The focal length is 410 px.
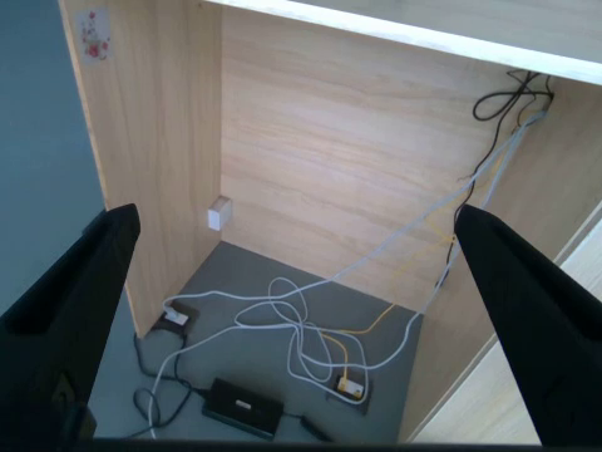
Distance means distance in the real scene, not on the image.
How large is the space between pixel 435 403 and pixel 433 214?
45.7 centimetres

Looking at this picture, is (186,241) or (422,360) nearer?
(422,360)

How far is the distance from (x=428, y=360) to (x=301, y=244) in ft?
1.658

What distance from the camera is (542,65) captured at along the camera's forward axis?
41.6cm

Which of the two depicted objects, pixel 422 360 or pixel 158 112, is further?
pixel 422 360

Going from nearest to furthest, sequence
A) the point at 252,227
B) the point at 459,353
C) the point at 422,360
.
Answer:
the point at 459,353
the point at 422,360
the point at 252,227

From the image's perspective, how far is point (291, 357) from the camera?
115.5cm

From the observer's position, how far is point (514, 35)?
17.59 inches

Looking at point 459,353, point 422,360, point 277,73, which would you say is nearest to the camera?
point 459,353

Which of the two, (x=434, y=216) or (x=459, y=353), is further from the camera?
(x=434, y=216)

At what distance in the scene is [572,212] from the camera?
22.35 inches

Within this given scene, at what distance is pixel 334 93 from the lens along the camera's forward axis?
37.72 inches

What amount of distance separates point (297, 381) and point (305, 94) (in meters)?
0.753

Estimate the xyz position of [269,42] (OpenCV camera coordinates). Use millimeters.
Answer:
(-75, -418, 928)

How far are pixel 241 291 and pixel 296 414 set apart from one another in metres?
0.403

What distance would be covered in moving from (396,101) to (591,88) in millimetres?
368

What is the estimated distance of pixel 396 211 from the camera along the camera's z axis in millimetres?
1110

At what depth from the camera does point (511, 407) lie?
746 mm

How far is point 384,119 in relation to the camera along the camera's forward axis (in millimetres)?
961

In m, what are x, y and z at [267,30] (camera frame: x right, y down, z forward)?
(-0.076, -0.437, 0.914)

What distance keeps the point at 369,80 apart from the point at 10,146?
1538 millimetres

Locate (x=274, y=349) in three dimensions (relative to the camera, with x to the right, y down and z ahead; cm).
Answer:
(-8.0, 35.9, 116.3)

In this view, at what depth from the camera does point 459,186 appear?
1.006 metres
